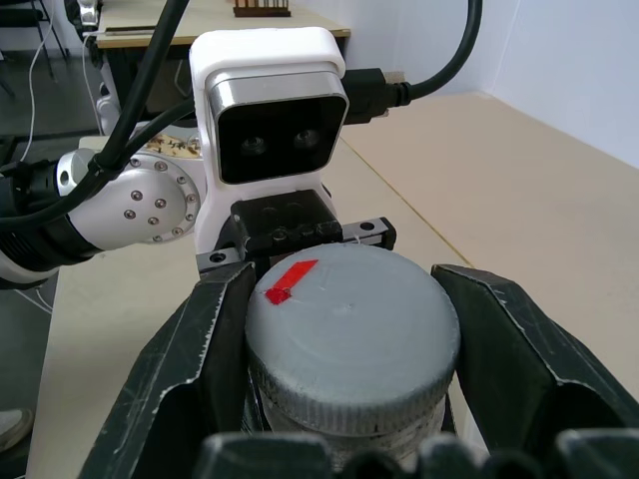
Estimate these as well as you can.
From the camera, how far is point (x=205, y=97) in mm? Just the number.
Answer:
113
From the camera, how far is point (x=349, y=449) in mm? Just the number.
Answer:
74
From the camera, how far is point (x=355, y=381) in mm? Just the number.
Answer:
73
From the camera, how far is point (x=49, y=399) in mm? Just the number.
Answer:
280
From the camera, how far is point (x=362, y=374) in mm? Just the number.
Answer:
74
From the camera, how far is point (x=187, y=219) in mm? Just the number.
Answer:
235
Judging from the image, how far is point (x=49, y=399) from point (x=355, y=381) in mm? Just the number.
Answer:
300
